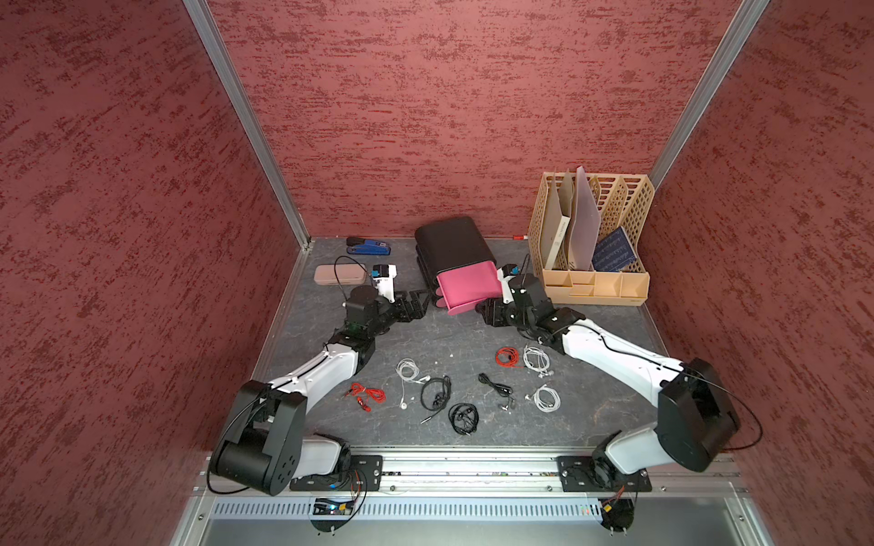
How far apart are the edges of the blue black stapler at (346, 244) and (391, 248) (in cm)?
15.6
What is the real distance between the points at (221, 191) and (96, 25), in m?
0.353
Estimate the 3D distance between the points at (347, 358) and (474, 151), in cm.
69.8
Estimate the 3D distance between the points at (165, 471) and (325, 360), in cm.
43.9
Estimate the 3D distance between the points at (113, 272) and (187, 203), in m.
0.216
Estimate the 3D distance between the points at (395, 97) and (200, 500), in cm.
105.3
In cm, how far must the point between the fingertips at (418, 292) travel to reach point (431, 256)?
14.9
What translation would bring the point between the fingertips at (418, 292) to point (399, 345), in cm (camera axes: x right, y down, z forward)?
-6.3, 16.2, 10.2
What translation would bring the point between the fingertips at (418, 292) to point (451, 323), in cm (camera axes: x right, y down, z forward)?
9.0, 10.5, 14.7
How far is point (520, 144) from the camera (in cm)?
97.2
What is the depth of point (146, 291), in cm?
61.6
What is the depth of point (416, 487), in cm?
74.4
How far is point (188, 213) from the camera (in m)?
0.712
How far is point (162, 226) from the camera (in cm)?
64.6
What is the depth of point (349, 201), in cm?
113.8
